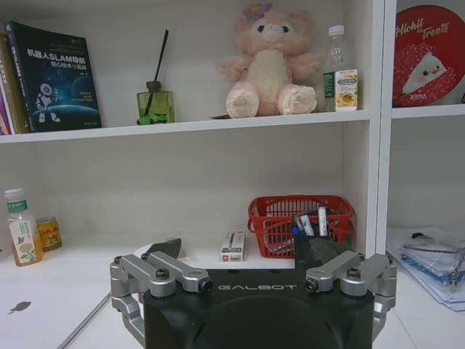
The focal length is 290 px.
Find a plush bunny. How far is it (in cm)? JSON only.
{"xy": [273, 63], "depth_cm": 68.1}
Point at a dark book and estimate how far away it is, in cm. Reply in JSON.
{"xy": [52, 62], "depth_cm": 76.3}
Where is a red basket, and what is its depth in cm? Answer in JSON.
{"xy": [269, 209], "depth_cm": 86.7}
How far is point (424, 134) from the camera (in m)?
0.77
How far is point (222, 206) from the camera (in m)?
0.91
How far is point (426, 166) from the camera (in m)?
0.78
